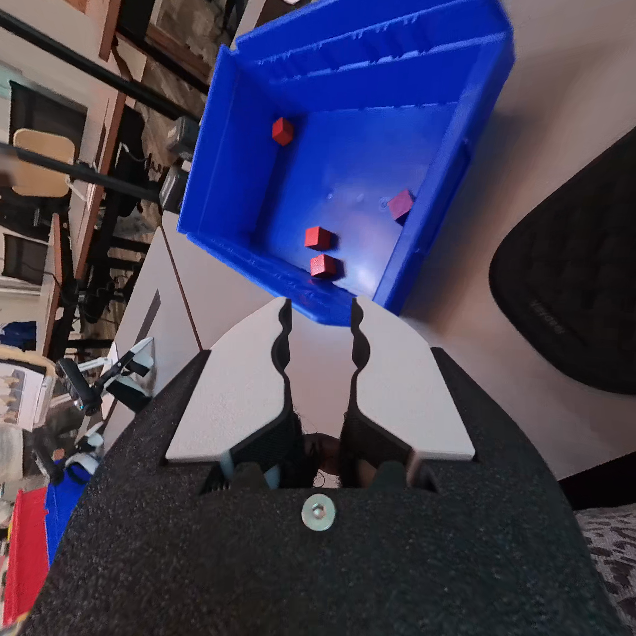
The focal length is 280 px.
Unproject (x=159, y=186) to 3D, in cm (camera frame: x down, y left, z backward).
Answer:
(-100.7, 121.3, -215.4)

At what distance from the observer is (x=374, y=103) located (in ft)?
0.933

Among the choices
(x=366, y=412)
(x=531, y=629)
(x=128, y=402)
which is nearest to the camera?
(x=531, y=629)

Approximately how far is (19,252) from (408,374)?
332.1 cm

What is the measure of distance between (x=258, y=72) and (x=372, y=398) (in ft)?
1.311

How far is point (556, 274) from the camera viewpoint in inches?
6.83

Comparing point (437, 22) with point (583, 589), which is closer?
point (583, 589)

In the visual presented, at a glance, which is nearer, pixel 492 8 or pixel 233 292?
pixel 492 8

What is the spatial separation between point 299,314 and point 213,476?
0.290m

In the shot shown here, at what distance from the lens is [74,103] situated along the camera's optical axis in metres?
4.500

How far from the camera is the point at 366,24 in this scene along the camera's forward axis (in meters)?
0.205

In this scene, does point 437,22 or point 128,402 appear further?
point 128,402

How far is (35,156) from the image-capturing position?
53.6cm

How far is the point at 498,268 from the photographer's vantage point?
19.7 centimetres

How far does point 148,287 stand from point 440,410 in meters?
0.814

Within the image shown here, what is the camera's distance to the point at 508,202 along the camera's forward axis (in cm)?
20.7

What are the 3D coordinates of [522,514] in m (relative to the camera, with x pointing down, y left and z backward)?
(0.037, -0.038, -0.052)

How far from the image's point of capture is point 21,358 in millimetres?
683

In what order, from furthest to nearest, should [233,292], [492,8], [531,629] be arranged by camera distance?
[233,292], [492,8], [531,629]

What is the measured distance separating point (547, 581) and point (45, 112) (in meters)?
2.849

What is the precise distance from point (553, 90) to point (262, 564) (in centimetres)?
30.3

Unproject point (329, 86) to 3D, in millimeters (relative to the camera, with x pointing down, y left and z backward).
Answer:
(-238, -12, -289)

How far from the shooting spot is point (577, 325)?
165 mm
